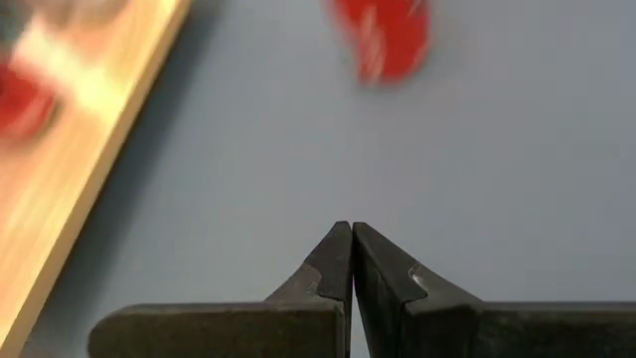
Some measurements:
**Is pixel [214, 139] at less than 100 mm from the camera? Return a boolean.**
false

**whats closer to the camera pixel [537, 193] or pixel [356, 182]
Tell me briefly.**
Should be pixel [537, 193].

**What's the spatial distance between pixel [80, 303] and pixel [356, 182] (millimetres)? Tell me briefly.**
Estimated: 224 mm.

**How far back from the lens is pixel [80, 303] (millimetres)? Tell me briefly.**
238 mm, roughly.

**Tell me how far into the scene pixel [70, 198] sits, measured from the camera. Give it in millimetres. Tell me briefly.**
Around 219 mm.

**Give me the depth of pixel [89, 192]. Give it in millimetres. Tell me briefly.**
About 223 mm from the camera.

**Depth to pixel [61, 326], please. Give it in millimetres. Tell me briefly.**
235 mm.

